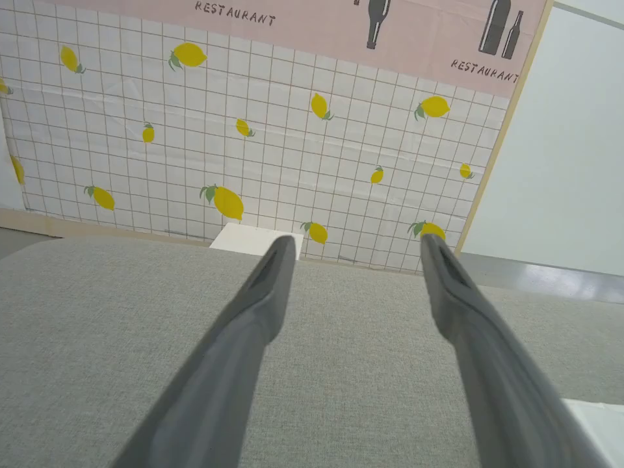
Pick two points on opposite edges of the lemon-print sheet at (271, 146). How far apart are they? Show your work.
True span ≈ 122.0 cm
Endpoints: (1, 101), (480, 181)
Span in pixels = sqrt((480 - 1)^2 + (181 - 101)^2) = 486 px
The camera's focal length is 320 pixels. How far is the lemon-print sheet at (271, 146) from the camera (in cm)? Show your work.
Depth = focal length * true span / span in pixels = 320 * 122.0 / 486 = 80.3 cm
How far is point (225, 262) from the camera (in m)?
0.376
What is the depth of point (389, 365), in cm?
26.6
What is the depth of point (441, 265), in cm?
9.6
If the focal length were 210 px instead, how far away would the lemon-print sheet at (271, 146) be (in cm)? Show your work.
Depth = focal length * true span / span in pixels = 210 * 122.0 / 486 = 52.7 cm
